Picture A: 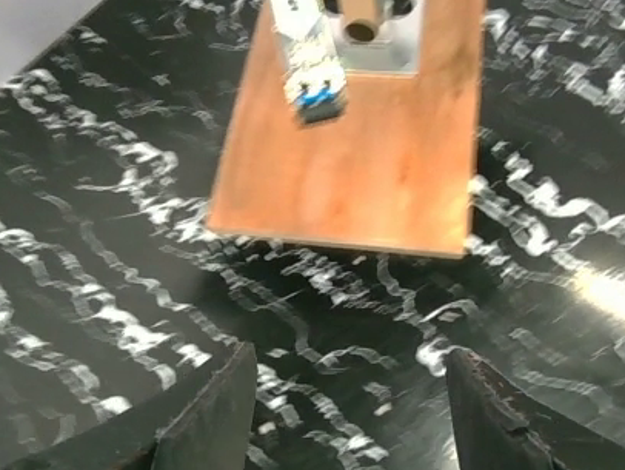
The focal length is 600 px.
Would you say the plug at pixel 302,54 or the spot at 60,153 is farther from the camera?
the spot at 60,153
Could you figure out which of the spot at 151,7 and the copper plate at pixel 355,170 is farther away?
the spot at 151,7
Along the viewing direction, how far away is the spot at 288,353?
around 47.8 centimeters
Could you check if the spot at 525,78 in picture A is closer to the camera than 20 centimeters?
nope
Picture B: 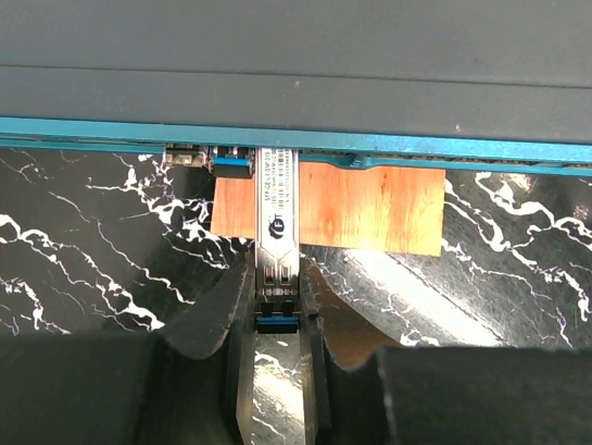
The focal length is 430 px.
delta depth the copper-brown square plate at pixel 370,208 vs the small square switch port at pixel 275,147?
around 28.6 centimeters
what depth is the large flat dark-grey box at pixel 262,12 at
around 12.1 centimeters
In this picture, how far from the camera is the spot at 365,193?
around 41.1 centimeters
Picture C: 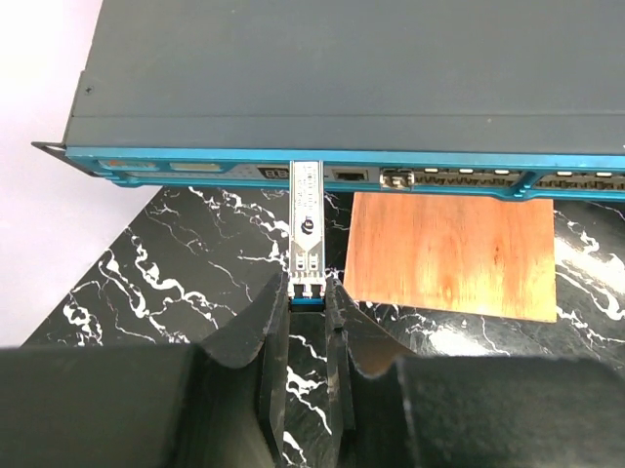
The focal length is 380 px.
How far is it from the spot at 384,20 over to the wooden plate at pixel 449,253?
around 30.5 centimeters
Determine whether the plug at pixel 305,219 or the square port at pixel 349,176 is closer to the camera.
the plug
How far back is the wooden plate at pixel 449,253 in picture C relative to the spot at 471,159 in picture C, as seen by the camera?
around 27.6 centimeters
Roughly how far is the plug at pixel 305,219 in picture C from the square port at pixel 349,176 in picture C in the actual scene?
around 4.6 centimeters
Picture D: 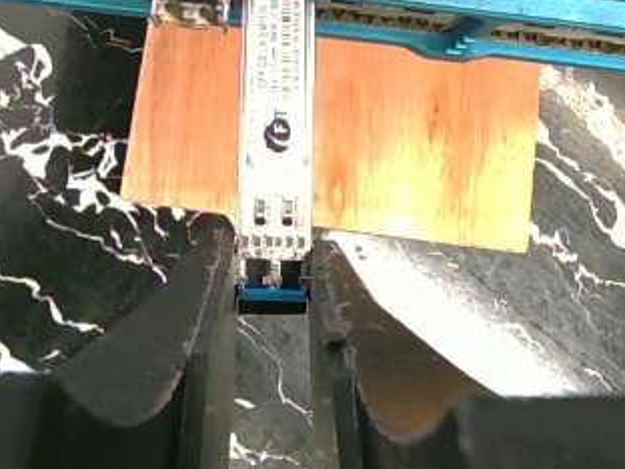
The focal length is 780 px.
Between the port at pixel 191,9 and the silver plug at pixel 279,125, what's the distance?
around 2.8 centimeters
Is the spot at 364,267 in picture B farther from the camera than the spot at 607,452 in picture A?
yep
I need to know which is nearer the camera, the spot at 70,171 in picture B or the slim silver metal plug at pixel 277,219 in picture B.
the slim silver metal plug at pixel 277,219 in picture B
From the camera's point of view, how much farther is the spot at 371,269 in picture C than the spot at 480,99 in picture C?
around 28.1 centimeters
